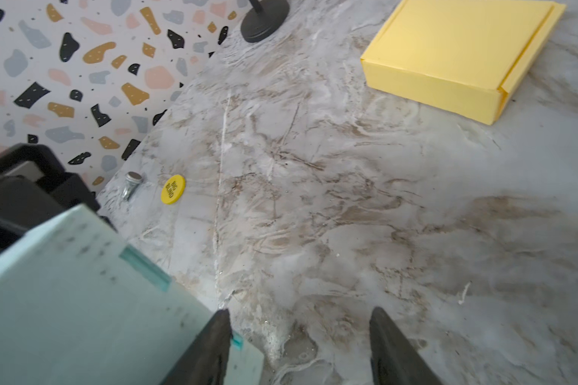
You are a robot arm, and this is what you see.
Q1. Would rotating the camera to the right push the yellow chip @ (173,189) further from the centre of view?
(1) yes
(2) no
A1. 1

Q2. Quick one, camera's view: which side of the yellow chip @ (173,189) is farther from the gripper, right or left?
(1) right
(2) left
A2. 2

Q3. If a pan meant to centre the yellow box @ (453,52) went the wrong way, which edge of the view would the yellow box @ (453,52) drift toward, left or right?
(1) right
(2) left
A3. 1

